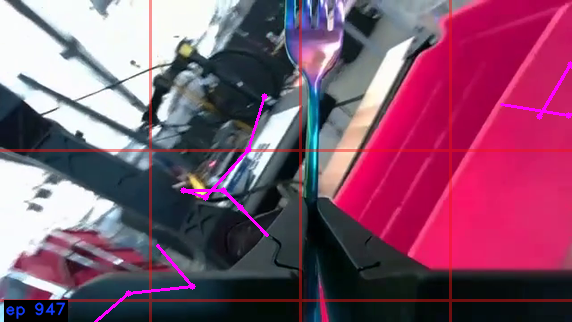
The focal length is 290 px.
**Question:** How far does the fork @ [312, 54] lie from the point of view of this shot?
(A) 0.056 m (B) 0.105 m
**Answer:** (B)

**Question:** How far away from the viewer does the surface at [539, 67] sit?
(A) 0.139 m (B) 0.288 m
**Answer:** (A)

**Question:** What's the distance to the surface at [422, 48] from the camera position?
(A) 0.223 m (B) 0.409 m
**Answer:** (B)

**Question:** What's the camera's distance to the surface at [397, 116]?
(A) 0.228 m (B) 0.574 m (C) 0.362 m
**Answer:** (A)

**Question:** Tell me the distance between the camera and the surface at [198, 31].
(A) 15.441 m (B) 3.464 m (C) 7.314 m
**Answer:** (B)

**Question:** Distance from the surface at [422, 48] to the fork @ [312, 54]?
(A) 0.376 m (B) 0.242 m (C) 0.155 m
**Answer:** (A)

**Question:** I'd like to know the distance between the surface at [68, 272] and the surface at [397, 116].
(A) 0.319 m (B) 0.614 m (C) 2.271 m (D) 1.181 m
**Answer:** (C)

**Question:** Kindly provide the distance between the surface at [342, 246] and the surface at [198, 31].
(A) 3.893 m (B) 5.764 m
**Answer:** (A)

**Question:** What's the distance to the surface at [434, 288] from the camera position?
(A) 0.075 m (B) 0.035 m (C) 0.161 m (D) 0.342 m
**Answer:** (B)

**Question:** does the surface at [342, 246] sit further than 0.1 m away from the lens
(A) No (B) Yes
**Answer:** (A)

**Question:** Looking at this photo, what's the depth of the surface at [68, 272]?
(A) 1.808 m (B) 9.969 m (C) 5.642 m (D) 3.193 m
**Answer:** (A)

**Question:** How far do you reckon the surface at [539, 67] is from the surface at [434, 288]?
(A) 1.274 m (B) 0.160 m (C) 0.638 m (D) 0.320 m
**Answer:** (B)

